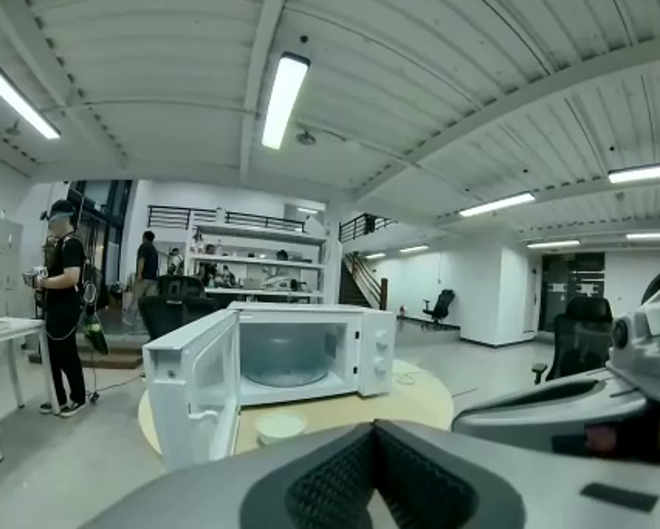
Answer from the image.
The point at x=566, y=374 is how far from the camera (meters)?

1.094 m

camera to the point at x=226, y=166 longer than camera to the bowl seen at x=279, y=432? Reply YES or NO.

YES

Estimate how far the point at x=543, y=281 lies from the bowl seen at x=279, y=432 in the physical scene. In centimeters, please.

663.5 cm

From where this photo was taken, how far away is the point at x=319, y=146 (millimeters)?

3003 mm

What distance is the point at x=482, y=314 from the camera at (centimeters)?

439.9 cm

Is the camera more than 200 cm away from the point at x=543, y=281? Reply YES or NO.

YES

